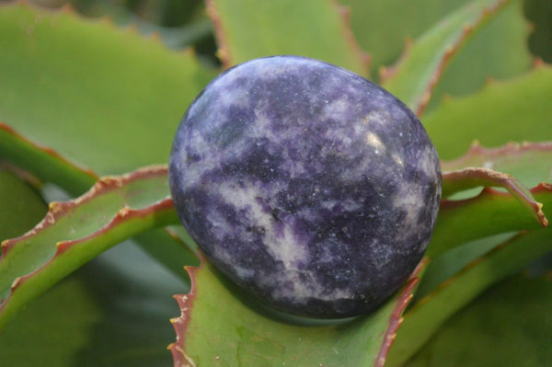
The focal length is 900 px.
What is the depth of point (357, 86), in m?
0.202
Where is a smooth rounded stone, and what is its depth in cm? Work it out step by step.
Position in the image: (305, 185)
Opposite edges: (193, 102), (414, 266)
Size in the image = sqrt((414 - 193)^2 + (266 - 102)^2) = 275 px
Real size: about 6.0 cm
Depth = focal length * real size / size in the image = 900 * 6.0 / 275 = 19.6 cm
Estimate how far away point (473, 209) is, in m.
0.211
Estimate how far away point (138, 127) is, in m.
0.277
